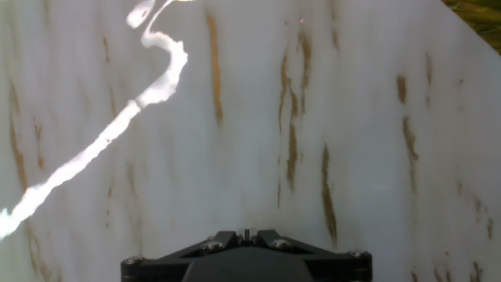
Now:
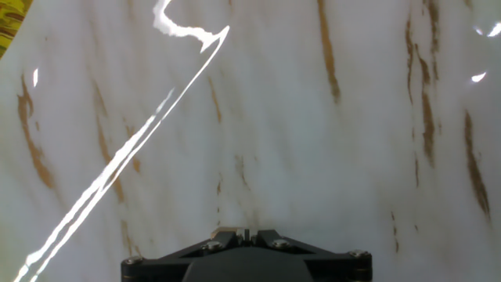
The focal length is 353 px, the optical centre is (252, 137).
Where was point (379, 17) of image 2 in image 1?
[261, 50]
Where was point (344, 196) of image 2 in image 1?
[216, 210]
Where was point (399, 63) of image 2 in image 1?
[274, 93]
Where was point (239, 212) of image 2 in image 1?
[125, 216]
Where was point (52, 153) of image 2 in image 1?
out of view
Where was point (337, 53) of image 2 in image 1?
[222, 78]
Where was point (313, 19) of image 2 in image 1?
[205, 45]
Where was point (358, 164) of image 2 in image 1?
[231, 182]
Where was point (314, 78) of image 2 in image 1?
[201, 99]
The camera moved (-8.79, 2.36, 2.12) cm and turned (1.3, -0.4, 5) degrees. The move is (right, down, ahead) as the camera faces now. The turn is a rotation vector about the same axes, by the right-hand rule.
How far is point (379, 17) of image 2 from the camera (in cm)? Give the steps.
In image 1: (261, 50)
Lens distortion: small
Corrected for the turn = (261, 50) rotated by (-1.3, 0.4, -5) degrees = (256, 58)
Disparity in x = 256 − 379 = -123 px
Pixels from centre = 256 − 252 = 4 px
Depth = (focal length × move right − pixels from centre × move ahead) / disparity = (353 × (-8.79) − 4 × 2.12) / (-123) = (-3102.87 − 8.48) / (-123) = -3111.35 / (-123) = 25.3 cm
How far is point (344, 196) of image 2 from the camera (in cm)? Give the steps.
In image 1: (216, 210)
Lens distortion: small
Corrected for the turn = (216, 210) rotated by (-1.3, 0.4, -5) degrees = (225, 221)
Disparity in x = 225 − 344 = -119 px
Pixels from centre = 225 − 252 = -27 px
Depth = (focal length × move right − pixels from centre × move ahead) / disparity = (353 × (-8.79) − (-27) × 2.12) / (-119) = (-3102.87 − (-57.24)) / (-119) = -3045.63 / (-119) = 25.6 cm
